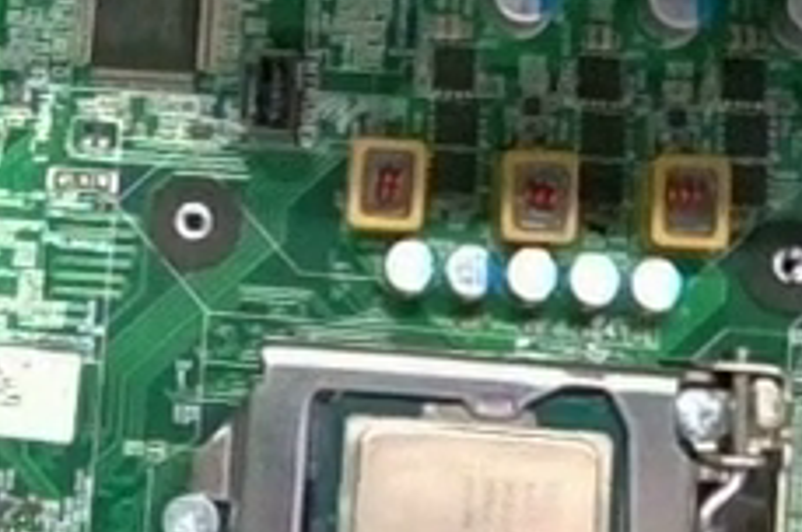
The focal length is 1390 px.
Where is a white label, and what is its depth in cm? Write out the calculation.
Pixel: (29, 386)
Edges: (23, 439), (31, 348)
Apparent span = sqrt((31 - 23)^2 + (439 - 348)^2) = 91 px
Real span ≈ 1.2 cm
Depth = focal length * real span / apparent span = 1390 * 1.2 / 91 = 18.3 cm
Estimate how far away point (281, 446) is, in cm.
17.3
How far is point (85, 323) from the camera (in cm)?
17.8
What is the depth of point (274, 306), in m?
0.18
